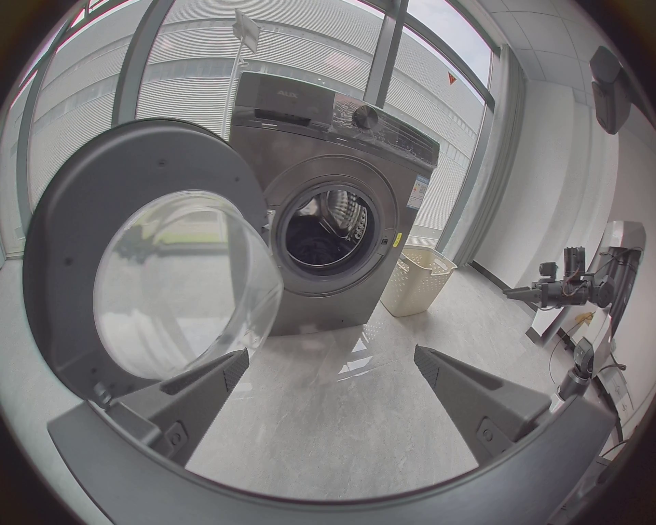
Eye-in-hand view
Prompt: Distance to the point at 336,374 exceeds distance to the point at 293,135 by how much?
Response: 27.9 cm

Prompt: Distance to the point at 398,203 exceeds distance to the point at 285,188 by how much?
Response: 11.6 cm

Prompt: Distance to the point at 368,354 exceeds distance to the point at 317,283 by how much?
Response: 11.5 cm

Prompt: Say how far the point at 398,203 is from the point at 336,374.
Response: 64.6 cm

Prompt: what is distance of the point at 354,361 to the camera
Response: 67.0 cm

